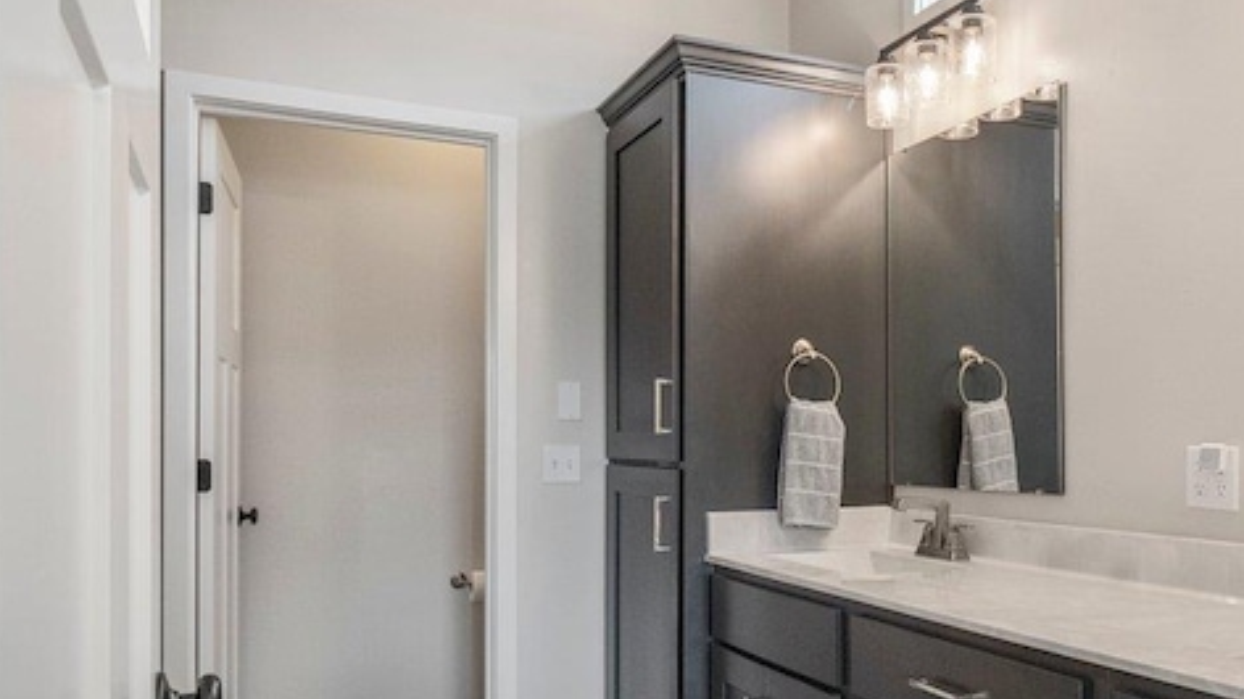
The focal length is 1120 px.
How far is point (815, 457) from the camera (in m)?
2.83
